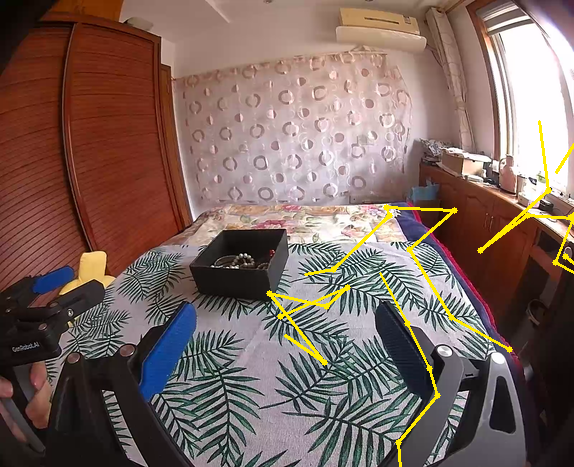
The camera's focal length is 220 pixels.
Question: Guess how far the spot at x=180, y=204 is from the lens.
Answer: 55in

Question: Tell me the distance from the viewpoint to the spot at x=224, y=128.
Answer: 77in

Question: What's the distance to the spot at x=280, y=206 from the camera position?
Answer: 61in

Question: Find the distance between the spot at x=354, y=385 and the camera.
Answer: 7in

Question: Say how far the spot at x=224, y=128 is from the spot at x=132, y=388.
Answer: 91in

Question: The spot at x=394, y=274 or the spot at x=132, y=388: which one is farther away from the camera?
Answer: the spot at x=394, y=274

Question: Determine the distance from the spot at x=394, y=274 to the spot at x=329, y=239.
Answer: 30in

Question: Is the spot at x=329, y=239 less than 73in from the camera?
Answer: yes

